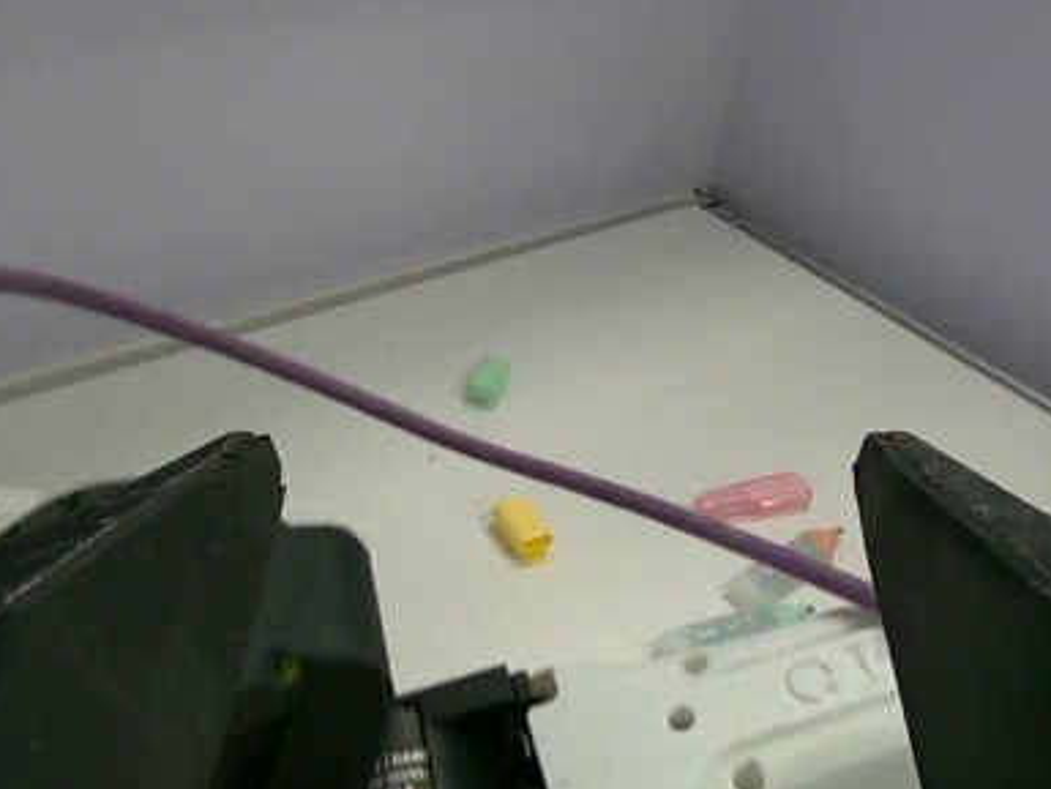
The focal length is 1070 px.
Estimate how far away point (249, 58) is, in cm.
74.3
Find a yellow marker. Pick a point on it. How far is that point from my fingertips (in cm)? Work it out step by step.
Where the fingertips would meet: pixel (563, 451), depth: about 14.9 cm
Yellow marker: pixel (522, 525), depth: about 64.9 cm
Forward = object depth - fingertip depth = 64.9 - 14.9 = 50.0 cm
Right of the fingertips: about -4.4 cm
Down from the fingertips: about 9.9 cm
Total distance = sqrt(forward^2 + right^2 + down^2) = sqrt(50.0^2 + (-4.4)^2 + 9.9^2) = 51.2 cm
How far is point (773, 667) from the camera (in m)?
0.270
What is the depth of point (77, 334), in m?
0.759
